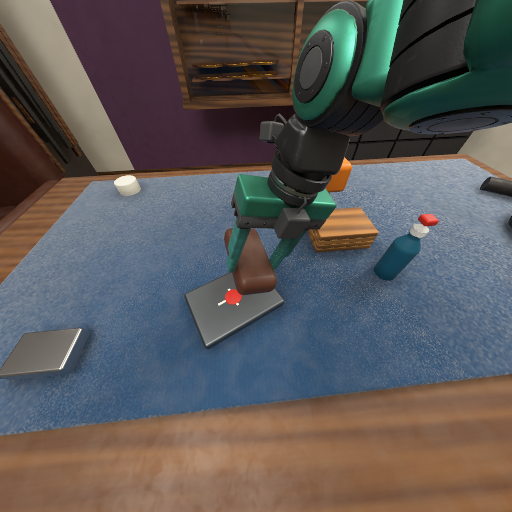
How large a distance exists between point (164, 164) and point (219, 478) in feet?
9.521

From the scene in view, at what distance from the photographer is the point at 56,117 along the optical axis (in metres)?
1.720

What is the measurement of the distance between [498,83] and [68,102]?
312.8 centimetres

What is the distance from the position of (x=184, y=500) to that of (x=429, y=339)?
1.880 ft

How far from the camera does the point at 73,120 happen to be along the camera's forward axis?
2.078 metres

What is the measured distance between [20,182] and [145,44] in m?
1.630

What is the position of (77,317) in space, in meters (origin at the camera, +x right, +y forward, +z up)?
(-0.460, 0.499, -0.159)

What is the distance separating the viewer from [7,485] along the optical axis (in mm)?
327

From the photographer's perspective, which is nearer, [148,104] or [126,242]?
[126,242]

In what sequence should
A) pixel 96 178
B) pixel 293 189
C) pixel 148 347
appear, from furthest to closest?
pixel 96 178 > pixel 148 347 > pixel 293 189

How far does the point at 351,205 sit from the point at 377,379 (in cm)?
61.9

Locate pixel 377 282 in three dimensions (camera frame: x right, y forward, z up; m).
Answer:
(0.346, 0.552, -0.076)

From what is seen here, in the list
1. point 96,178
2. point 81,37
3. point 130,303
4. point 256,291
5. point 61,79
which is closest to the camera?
point 256,291

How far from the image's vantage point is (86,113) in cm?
204.4

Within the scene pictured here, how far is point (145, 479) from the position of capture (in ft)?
1.077

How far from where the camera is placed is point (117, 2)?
1.539 metres

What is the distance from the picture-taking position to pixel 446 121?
0.334ft

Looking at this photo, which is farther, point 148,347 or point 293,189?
point 148,347

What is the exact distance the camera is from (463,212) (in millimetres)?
749

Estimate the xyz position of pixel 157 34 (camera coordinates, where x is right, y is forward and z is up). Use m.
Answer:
(-0.855, 1.681, 1.923)

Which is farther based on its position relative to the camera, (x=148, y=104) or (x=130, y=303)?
(x=148, y=104)

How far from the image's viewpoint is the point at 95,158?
2378mm

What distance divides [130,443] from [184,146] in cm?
269.9
